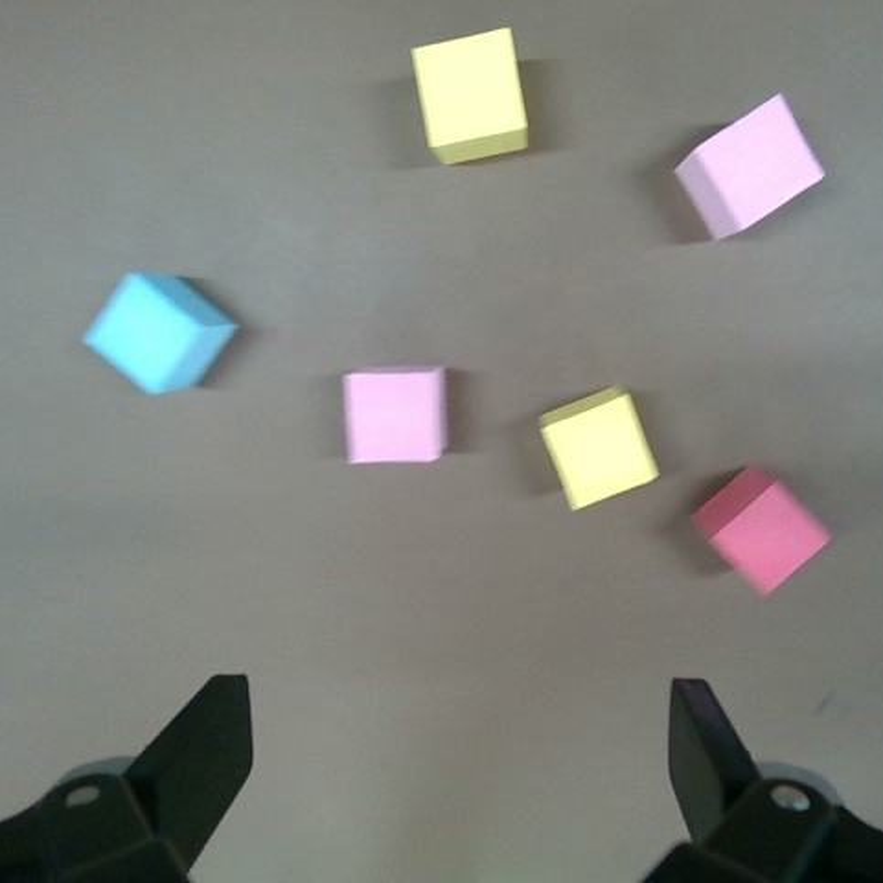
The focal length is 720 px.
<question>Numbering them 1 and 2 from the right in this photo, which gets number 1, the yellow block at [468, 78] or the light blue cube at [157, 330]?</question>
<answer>the yellow block</answer>
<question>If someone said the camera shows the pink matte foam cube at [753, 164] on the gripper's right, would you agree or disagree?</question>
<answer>agree</answer>
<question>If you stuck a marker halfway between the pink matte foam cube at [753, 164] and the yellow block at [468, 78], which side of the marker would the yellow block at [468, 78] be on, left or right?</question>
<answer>left</answer>
